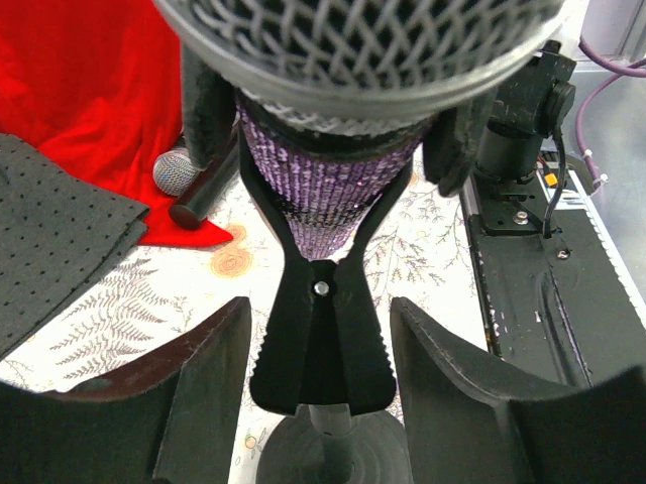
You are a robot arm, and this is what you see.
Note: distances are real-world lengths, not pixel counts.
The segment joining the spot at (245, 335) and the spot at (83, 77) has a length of 53.4 centimeters.
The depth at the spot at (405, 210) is 46.9 centimeters.
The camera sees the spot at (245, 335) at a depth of 14.0 centimeters.
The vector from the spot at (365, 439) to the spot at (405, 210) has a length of 25.3 centimeters.
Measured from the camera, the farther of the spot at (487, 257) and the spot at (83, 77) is the spot at (83, 77).
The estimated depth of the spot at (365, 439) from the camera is 28.9 centimeters.
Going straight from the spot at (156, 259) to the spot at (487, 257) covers 32.8 centimeters.
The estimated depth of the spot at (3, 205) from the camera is 46.5 centimeters.
